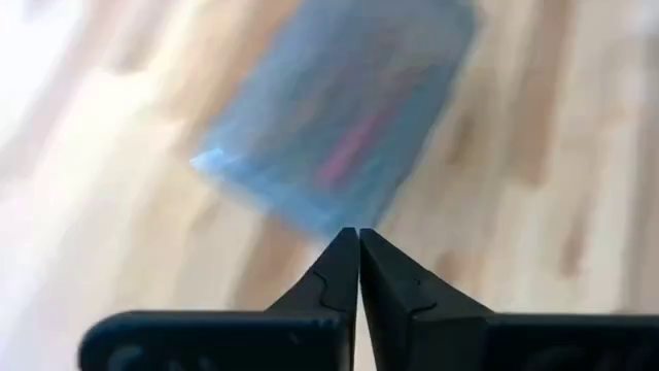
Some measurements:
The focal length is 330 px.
distance gripper fingertips→the lid near (350,155)? Give it in cm.
12.3
